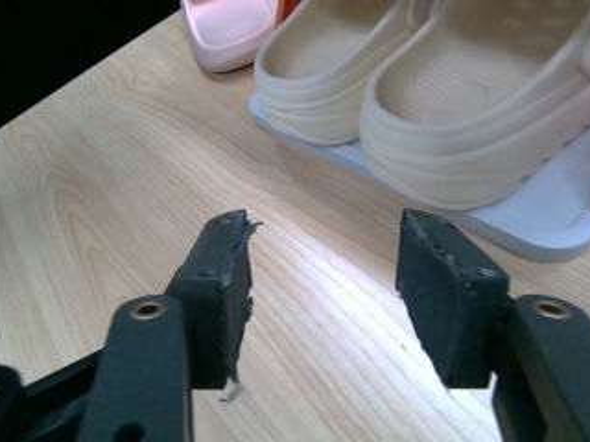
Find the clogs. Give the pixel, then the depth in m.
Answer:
(456, 111), 0.207 m

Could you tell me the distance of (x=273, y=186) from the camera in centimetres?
26.8

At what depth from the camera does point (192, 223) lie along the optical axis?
0.268m

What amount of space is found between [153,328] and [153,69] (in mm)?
408

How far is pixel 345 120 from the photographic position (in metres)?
0.240

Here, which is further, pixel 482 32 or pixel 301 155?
pixel 301 155

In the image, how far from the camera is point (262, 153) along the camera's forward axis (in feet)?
0.951

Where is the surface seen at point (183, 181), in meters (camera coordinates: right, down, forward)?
(-0.082, -0.029, 0.296)

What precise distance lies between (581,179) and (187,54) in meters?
0.366

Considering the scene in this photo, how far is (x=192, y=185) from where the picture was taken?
0.291 meters

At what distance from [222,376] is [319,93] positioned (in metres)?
0.182

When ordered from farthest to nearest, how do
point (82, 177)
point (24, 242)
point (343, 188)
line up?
point (82, 177) > point (24, 242) > point (343, 188)

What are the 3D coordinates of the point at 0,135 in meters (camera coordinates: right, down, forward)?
(-0.314, -0.091, 0.421)

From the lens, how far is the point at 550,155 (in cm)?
20.3

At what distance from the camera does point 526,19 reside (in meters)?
0.227

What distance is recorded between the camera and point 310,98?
0.228 metres

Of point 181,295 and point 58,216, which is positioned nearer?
point 181,295

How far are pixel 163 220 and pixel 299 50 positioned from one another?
14.8 cm
